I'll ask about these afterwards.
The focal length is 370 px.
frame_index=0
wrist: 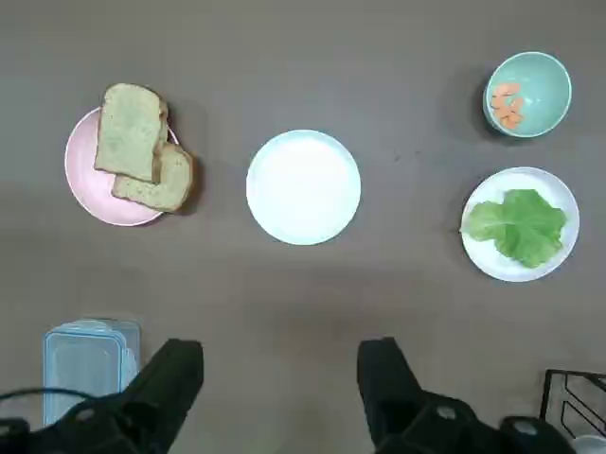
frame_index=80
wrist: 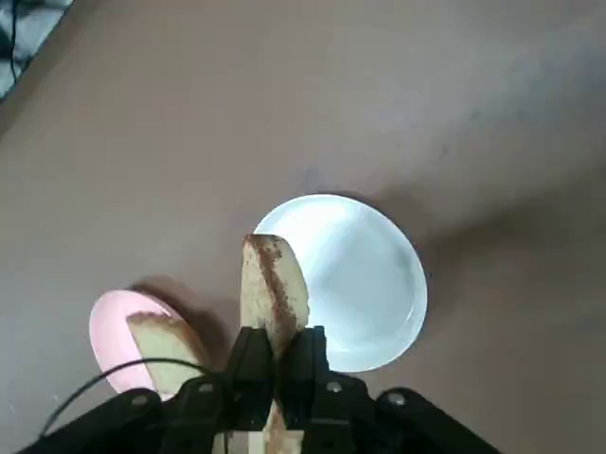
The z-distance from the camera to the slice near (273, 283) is 13.8 cm.
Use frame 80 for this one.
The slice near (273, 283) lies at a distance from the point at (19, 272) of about 65.2 cm.
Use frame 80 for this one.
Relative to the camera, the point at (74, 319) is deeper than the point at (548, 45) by 32.2 cm.
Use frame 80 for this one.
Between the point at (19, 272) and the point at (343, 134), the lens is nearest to the point at (343, 134).
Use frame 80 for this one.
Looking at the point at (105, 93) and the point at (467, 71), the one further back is the point at (105, 93).
